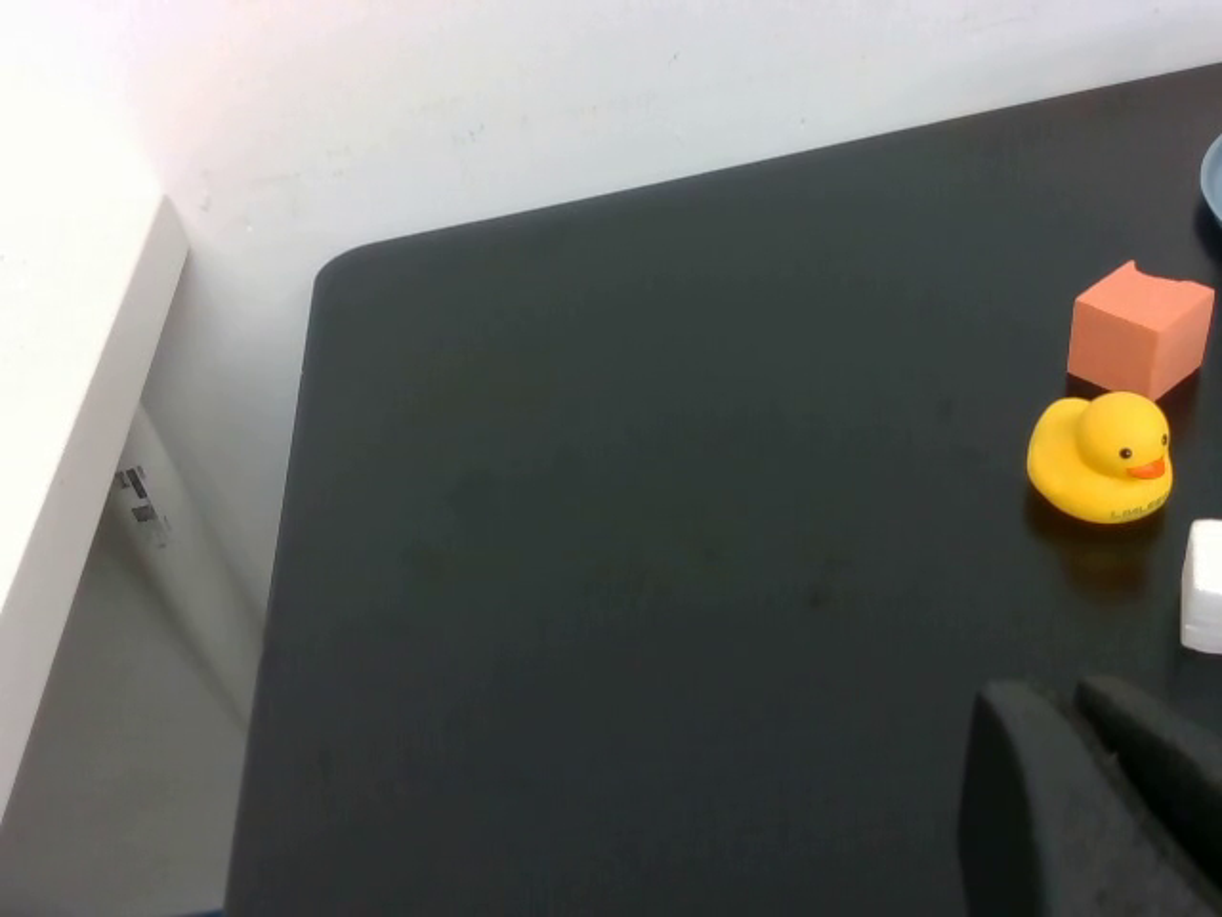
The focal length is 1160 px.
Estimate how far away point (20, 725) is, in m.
0.428
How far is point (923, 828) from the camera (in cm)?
35.7
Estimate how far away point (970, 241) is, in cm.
62.0
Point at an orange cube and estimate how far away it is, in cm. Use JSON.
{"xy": [1140, 331], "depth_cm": 47.8}
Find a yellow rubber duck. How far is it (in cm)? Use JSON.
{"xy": [1102, 461], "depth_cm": 42.9}
